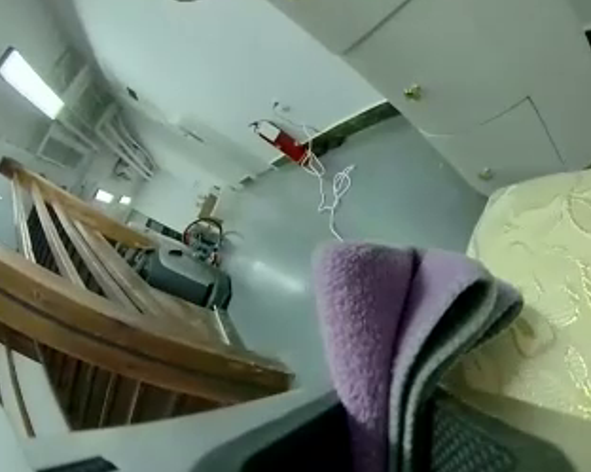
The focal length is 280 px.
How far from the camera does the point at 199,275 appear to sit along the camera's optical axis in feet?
7.452

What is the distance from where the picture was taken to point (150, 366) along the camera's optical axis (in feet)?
2.813

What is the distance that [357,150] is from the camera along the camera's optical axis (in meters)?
1.430

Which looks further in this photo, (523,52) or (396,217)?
(396,217)

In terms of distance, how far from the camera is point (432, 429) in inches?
3.03

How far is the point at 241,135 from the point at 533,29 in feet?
8.541

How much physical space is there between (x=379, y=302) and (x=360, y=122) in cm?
152.1

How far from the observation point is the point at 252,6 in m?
1.057

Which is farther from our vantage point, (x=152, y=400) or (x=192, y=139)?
(x=192, y=139)

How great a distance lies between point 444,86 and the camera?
0.345m

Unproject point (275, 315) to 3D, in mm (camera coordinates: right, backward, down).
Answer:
(-105, -1410, 386)

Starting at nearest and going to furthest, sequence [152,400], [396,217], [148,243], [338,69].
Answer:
1. [396,217]
2. [338,69]
3. [152,400]
4. [148,243]

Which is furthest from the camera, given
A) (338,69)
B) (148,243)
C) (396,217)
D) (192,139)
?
(192,139)

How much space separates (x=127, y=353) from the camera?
834 mm

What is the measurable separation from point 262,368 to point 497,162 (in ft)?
3.158

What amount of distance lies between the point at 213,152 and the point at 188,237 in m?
1.136

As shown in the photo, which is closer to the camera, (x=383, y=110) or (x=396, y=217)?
(x=396, y=217)

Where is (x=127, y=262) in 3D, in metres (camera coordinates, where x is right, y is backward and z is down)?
(-1.292, -2.190, 0.194)

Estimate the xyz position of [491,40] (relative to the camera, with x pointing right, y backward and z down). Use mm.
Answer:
(232, -266, -259)

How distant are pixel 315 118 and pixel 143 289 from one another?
143.6 centimetres

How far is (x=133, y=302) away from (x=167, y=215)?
4.302 metres

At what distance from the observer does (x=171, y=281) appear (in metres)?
2.087

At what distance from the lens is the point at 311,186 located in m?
1.777
